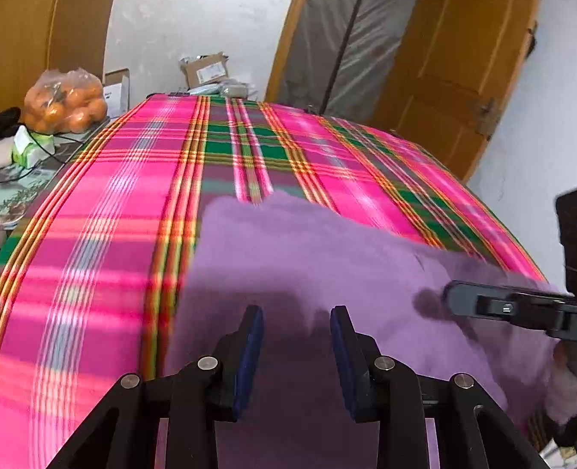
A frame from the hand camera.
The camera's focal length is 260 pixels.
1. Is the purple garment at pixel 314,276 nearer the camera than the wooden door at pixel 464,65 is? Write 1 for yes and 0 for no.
1
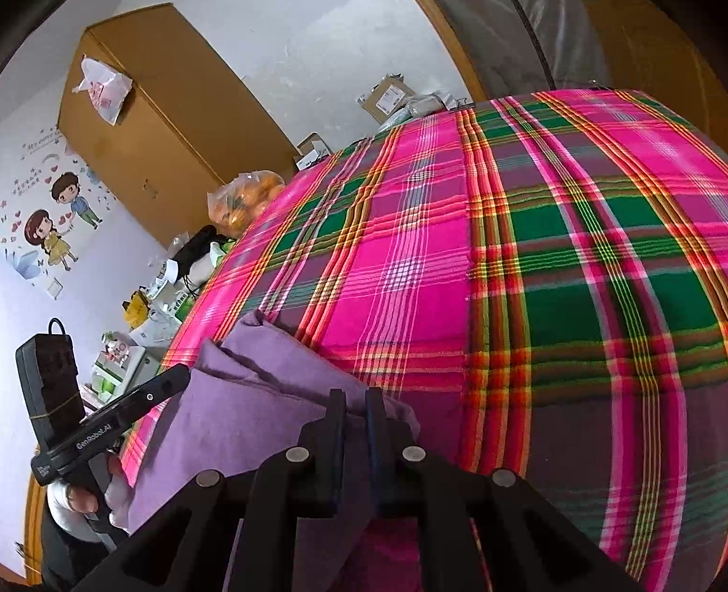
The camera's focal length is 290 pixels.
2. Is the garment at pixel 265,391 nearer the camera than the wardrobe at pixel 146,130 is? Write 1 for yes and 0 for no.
1
